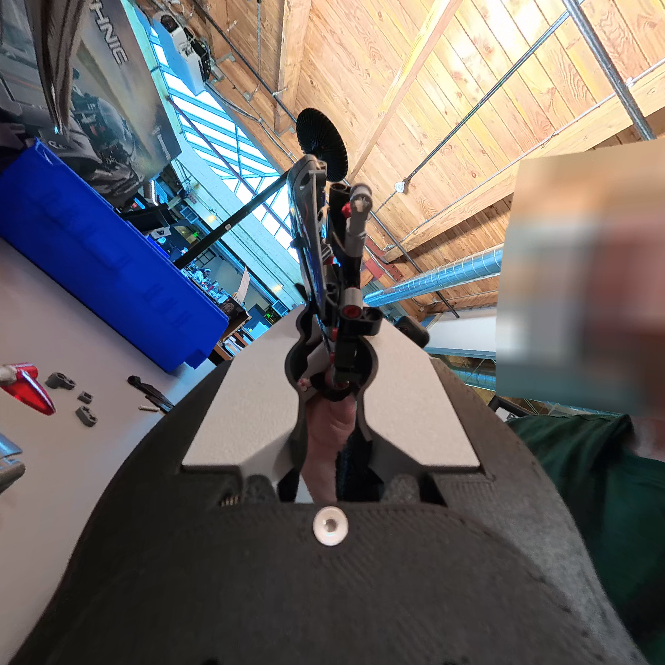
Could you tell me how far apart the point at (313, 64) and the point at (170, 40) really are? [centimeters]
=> 172.5 centimeters
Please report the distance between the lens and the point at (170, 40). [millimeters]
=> 3277 millimeters
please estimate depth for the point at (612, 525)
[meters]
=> 0.249 meters
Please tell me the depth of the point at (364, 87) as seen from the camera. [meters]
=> 2.958 meters
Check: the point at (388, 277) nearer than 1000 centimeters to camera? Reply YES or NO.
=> YES
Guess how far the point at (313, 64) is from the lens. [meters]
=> 3.195 meters
